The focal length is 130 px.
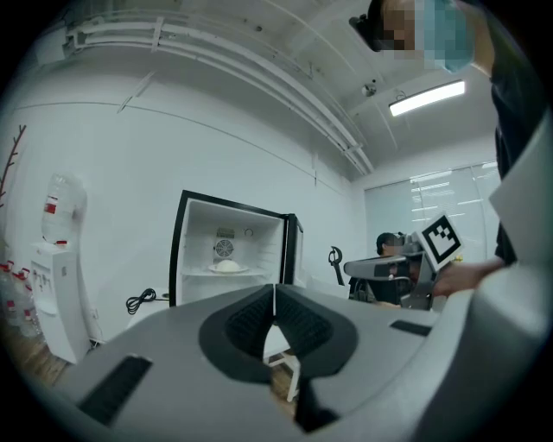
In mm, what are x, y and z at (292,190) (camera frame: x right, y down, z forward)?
(204, -359, 1539)

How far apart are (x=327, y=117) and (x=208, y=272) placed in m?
2.101

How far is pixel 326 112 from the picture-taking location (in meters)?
1.278

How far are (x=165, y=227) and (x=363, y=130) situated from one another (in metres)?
3.286

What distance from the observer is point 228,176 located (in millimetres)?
1095

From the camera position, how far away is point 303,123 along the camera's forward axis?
6.118 ft

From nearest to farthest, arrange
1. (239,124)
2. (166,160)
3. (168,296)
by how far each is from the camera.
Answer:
(168,296) → (166,160) → (239,124)

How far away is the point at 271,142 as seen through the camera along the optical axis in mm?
1421

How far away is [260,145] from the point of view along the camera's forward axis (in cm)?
132.2

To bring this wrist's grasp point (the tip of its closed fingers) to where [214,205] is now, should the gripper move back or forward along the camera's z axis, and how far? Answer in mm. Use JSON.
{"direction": "forward", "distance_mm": 290}

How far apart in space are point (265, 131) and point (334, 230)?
175.2 cm

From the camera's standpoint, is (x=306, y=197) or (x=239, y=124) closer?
(x=239, y=124)

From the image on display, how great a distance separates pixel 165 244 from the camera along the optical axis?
0.744 metres

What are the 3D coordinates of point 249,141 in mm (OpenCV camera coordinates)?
(-277, -837, 1243)

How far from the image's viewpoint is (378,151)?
2.152 meters

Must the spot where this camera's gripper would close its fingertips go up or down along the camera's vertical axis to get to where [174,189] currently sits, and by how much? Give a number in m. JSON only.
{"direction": "up", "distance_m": 0.284}

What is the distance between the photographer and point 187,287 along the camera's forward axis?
18.48 inches

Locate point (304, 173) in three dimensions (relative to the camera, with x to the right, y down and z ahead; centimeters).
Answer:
(39.7, -63.3, 170.5)

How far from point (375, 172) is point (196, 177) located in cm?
303.6

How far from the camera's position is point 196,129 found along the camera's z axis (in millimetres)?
933

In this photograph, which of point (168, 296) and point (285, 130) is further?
point (285, 130)

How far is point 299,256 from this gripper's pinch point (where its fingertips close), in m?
0.718

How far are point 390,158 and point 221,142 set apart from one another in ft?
9.742

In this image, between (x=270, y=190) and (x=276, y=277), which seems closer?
(x=276, y=277)

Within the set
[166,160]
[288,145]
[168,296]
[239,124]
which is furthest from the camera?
[288,145]

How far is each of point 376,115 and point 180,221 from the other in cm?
299.6

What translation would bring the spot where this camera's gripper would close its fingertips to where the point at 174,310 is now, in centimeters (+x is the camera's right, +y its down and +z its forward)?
(-6.2, -0.4, -5.8)
